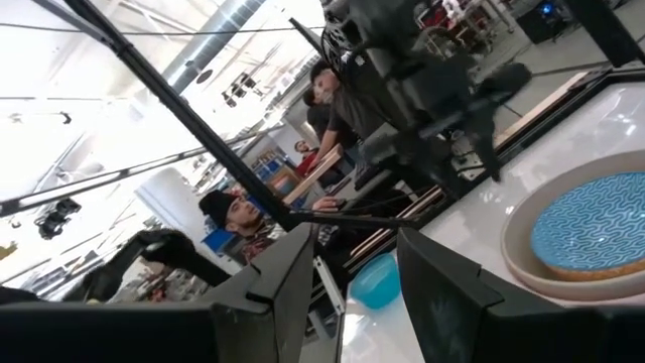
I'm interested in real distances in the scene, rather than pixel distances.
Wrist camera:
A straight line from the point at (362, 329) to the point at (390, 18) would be 50 centimeters long.
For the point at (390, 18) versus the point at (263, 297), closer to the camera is the point at (263, 297).
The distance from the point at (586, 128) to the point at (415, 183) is 52 centimeters.
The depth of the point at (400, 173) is 106 centimeters.
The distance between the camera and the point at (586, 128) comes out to 56 centimeters.
